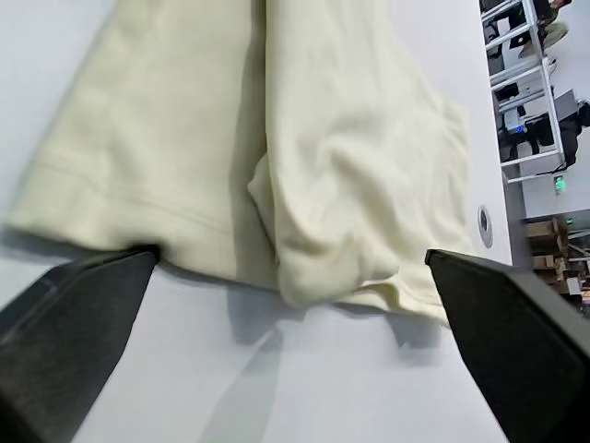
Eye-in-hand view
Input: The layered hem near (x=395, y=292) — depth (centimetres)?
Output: around 18.3 centimetres
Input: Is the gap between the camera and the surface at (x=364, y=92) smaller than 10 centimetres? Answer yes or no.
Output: no
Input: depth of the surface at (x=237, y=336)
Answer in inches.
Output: around 4.4 inches
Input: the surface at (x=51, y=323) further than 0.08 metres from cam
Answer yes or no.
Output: no
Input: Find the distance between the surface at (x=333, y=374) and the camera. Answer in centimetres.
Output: around 14.7 centimetres
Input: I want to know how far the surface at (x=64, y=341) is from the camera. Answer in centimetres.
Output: around 5.5 centimetres
